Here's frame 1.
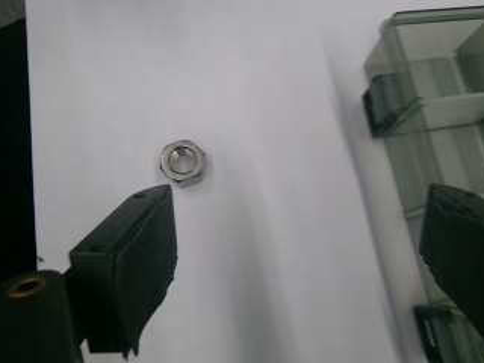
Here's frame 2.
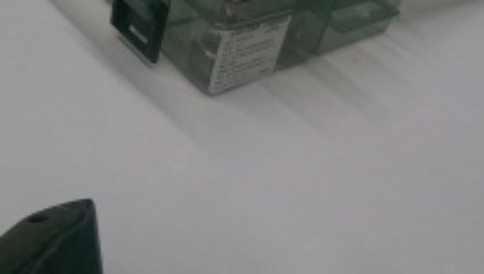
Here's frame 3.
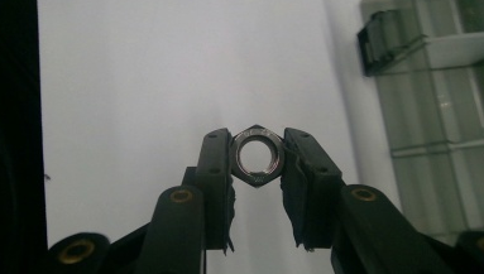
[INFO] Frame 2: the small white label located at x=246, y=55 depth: 19.7 cm
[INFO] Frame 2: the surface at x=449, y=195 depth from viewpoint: 19.4 cm
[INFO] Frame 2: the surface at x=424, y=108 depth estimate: 23.4 cm
